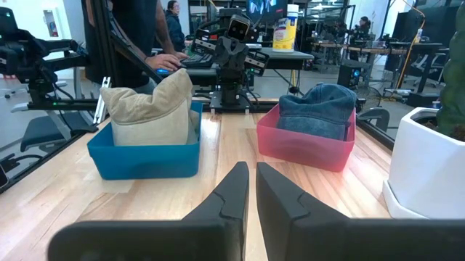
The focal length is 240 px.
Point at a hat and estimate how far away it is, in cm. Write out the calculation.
Location: (315, 114)
Edges: (279, 101), (351, 114)
Size in pixels = sqrt((351 - 279)^2 + (114 - 101)^2) = 73 px
Real size: about 15.9 cm
Depth = focal length * real size / size in pixels = 240 * 15.9 / 73 = 52.3 cm
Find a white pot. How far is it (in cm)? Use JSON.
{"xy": [423, 188], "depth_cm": 28.8}
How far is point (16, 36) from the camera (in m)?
0.639
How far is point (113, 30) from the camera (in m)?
0.673
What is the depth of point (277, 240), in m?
0.076
